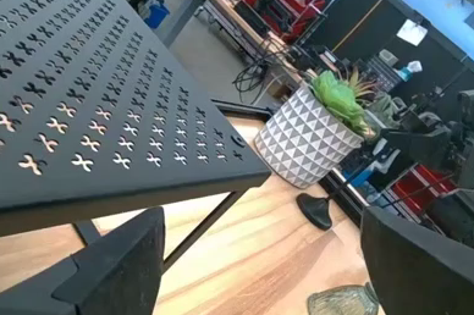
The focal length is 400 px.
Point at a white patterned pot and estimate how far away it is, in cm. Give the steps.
Pixel: (304, 141)
Edges: (277, 173), (331, 115)
Size in the image = √((331 - 277)² + (173 - 115)²) = 79 px
True size ≈ 12.2 cm
Depth = focal length × true size / size in the image = 400 × 12.2 / 79 = 61.8 cm
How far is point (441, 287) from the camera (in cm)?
7.2
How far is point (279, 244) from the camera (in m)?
0.465
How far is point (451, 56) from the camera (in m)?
4.237
